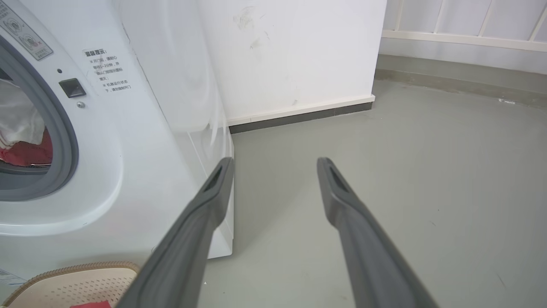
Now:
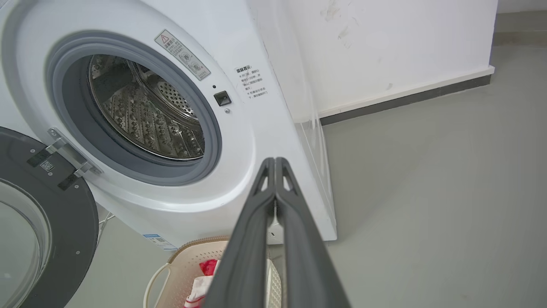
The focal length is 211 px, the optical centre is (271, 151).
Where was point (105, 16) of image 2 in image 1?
out of view
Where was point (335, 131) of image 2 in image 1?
[244, 141]
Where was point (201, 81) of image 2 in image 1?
[40, 61]
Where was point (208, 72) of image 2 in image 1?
[50, 51]
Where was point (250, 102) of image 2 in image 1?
[108, 96]
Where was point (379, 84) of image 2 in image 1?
[286, 99]
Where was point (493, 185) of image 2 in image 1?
[368, 193]
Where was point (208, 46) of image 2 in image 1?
[42, 16]
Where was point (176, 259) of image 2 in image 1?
[18, 299]
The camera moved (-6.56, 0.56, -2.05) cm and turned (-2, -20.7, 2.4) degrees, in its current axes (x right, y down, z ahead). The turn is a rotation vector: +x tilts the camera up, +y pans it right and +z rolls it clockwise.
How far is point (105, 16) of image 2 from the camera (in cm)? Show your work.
Match in image 1: out of view, so can't triangulate
Depth by eye ≈ 28.2 cm
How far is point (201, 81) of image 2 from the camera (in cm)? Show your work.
Match in image 1: (40, 61)
Lens distortion: too large to triangulate
Depth by eye ≈ 33.1 cm
